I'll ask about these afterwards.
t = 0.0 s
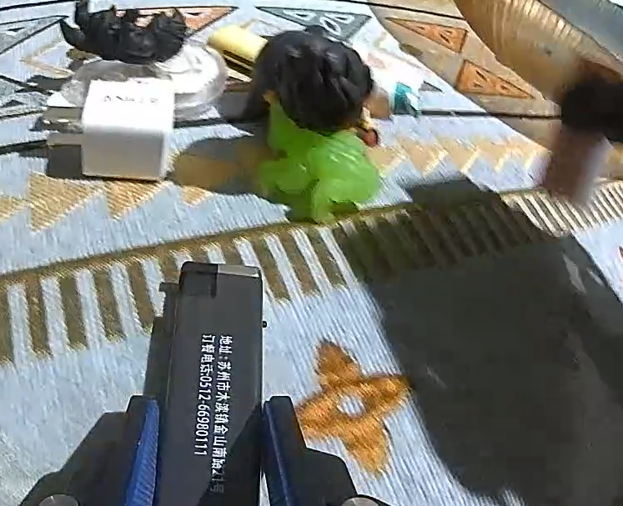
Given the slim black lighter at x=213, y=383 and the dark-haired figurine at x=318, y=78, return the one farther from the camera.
dark-haired figurine
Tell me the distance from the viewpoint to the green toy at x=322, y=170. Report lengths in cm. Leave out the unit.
17.5
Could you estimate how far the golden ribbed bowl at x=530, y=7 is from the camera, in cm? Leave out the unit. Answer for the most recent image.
25.8
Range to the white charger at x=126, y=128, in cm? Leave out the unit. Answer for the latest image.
15.1
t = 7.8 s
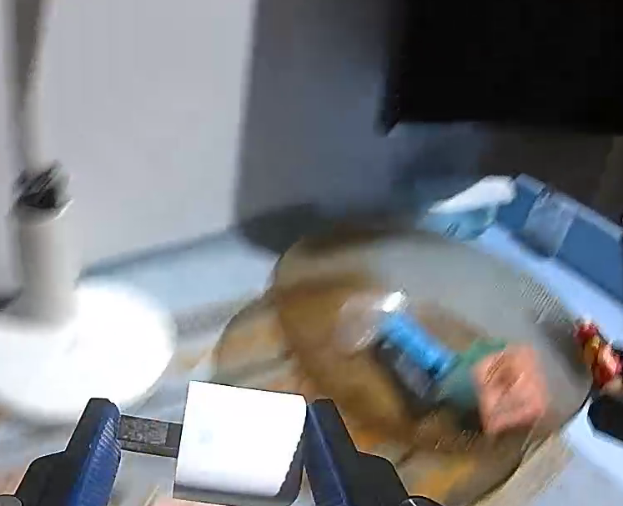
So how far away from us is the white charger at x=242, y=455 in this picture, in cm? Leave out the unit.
10.4
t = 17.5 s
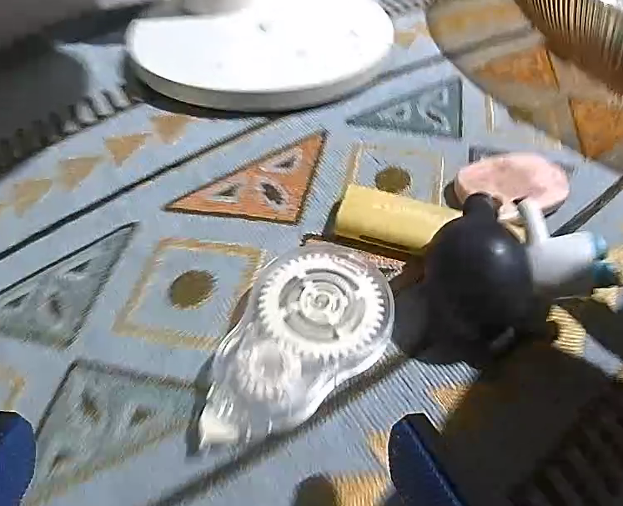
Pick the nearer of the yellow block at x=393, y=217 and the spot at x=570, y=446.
spot at x=570, y=446
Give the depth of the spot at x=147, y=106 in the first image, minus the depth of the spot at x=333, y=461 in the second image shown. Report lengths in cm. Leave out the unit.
6.5
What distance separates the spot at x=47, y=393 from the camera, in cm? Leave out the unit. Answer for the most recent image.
15.3
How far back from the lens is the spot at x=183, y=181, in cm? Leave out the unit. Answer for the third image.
21.8
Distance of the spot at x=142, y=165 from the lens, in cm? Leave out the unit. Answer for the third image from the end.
16.4
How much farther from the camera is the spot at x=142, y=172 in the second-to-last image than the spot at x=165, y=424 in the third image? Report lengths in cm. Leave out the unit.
28.8
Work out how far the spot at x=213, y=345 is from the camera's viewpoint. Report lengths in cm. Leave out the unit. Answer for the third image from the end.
12.8
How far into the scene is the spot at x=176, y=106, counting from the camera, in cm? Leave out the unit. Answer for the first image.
19.2
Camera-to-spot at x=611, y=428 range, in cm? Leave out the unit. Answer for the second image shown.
17.6
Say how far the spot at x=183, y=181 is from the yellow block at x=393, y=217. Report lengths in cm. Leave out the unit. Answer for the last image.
9.2
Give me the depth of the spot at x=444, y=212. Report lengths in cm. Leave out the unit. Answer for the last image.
19.6
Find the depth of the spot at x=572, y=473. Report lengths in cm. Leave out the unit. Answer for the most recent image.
14.3
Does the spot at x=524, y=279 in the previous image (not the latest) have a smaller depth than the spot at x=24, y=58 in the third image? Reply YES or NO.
NO
